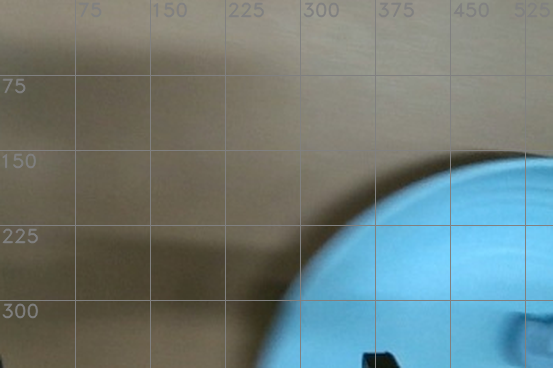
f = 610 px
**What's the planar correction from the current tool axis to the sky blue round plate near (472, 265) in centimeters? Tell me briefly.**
The offset is 10.7 cm right and 0.4 cm up.

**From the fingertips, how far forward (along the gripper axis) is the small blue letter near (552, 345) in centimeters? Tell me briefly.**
About 6.4 cm along the axis.

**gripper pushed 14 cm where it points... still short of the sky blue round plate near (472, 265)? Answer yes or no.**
No.

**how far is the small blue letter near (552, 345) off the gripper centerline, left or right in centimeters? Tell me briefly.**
13.8 cm right, approximately.

